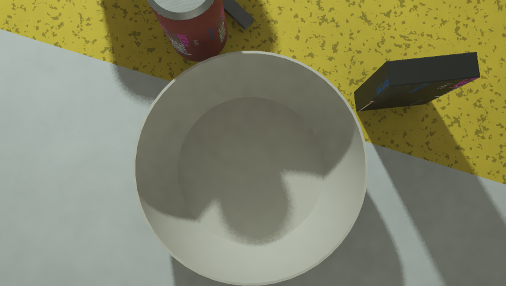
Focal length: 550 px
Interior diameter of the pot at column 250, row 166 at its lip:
17.6 cm
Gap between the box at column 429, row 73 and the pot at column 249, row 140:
2.0 cm
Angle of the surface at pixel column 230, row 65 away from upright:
9 deg
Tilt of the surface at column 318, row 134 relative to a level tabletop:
57 deg
